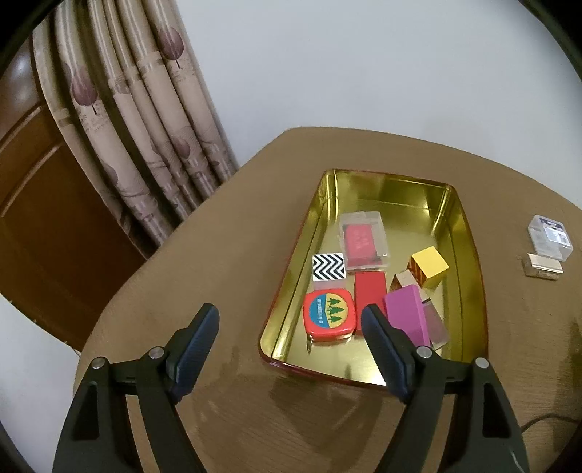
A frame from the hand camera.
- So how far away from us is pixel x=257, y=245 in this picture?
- The camera's distance to pixel x=257, y=245 comes out to 29.2 cm.
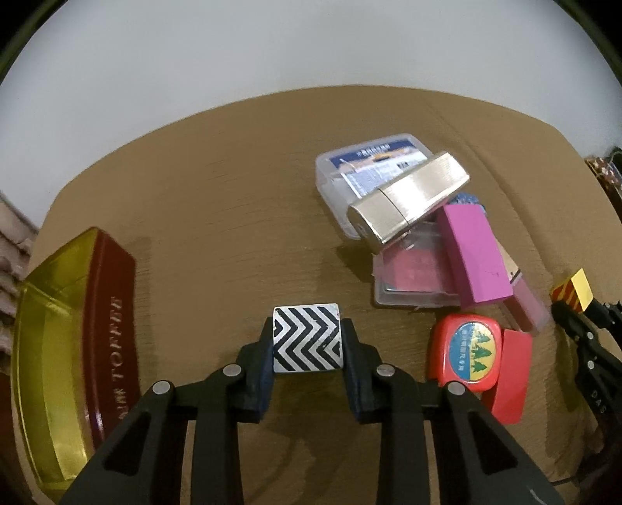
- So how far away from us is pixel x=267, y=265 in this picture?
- The camera's distance to pixel x=267, y=265 comes out to 15.6 cm.
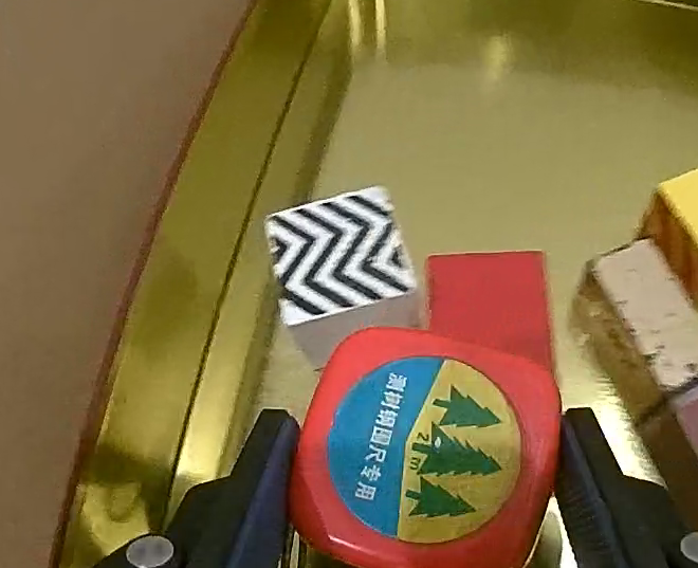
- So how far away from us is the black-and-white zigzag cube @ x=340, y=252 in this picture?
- The camera's distance to the black-and-white zigzag cube @ x=340, y=252 comes out to 15.1 cm.
